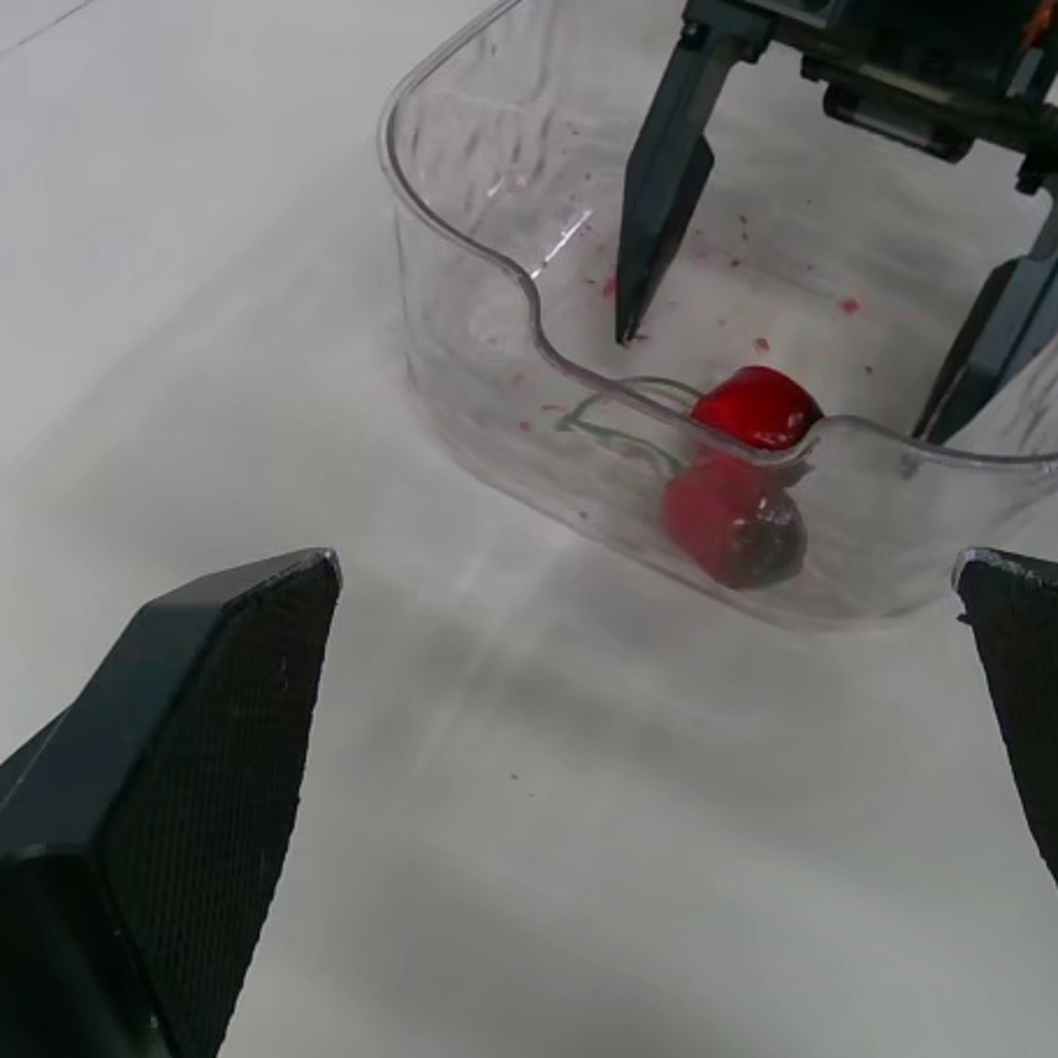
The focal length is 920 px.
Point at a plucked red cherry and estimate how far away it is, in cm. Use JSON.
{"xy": [729, 516], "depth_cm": 20.0}
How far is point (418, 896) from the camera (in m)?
0.156
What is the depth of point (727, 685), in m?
0.190
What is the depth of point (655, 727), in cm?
18.2
